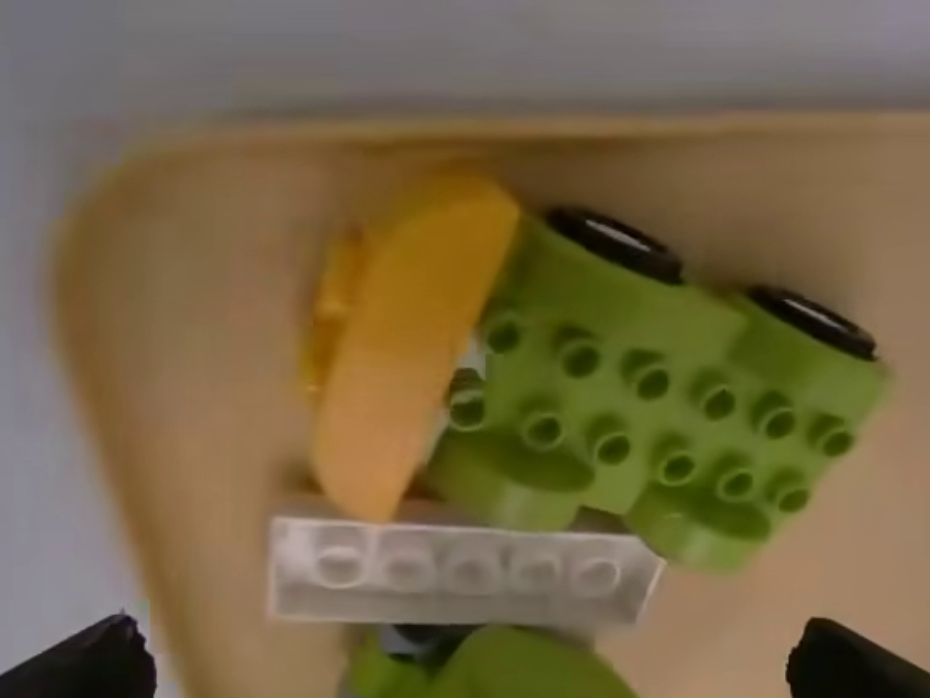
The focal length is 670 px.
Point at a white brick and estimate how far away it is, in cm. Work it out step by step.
Position in the image: (459, 571)
Edges: (268, 566), (654, 586)
Apparent span = √((654 - 268)² + (586 - 566)²) = 387 px
True span ≈ 9.8 cm
Distance from the camera = focal length · true span / apparent span = 670 · 9.8 / 387 = 17.0 cm
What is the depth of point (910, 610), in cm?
22.2
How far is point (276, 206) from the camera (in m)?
0.128
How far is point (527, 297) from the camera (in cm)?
12.1
